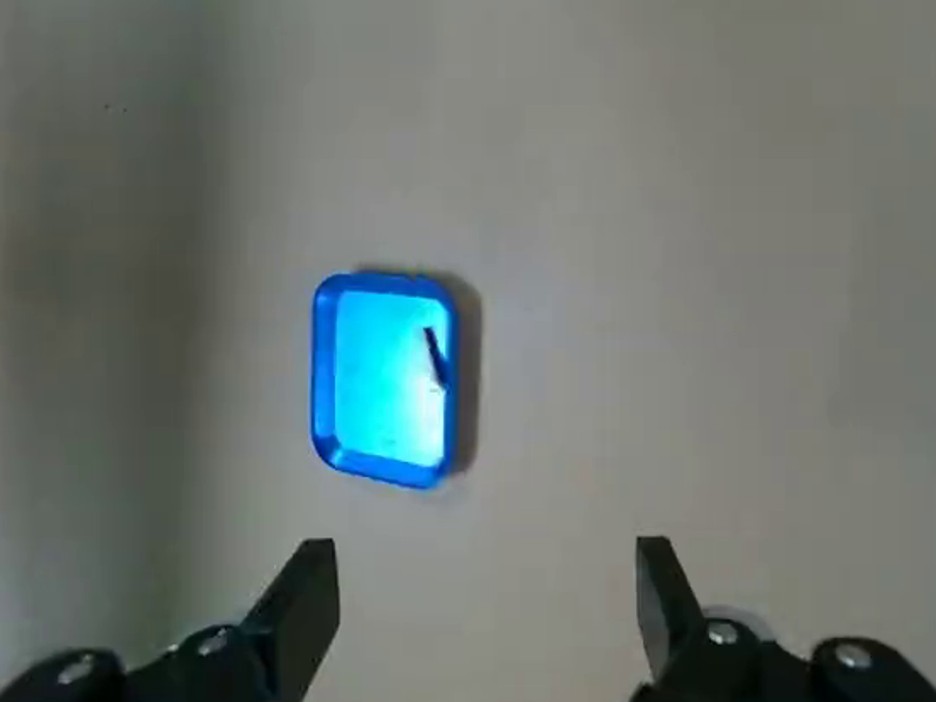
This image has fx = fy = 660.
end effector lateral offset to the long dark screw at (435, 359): Left by 4 cm
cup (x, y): Not visible
